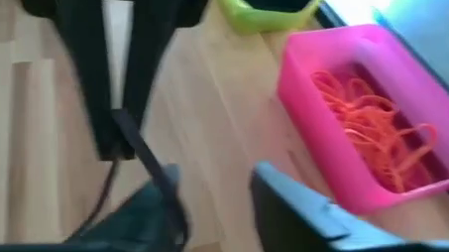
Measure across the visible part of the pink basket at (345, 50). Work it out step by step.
True size: about 13.9 cm
Opposite edges: (309, 149), (434, 80)
Size in the image = sqrt((434 - 309)^2 + (149 - 80)^2) = 143 px
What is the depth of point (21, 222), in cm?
26.8
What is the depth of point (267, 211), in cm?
9.1
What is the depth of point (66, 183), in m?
0.291
